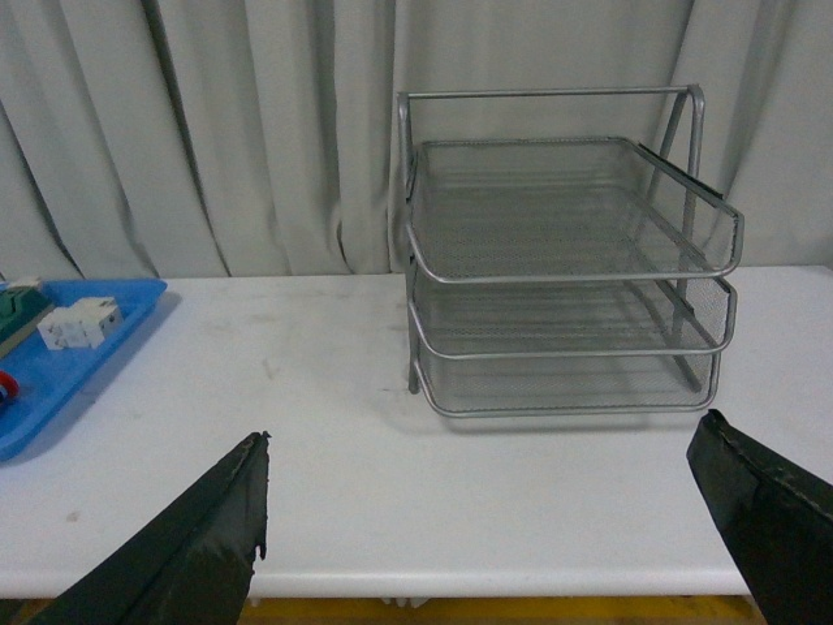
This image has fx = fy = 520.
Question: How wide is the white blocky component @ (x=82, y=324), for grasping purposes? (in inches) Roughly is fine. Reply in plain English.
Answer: Around 2 inches across.

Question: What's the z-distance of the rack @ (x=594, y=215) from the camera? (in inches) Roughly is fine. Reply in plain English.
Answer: 27 inches from the camera.

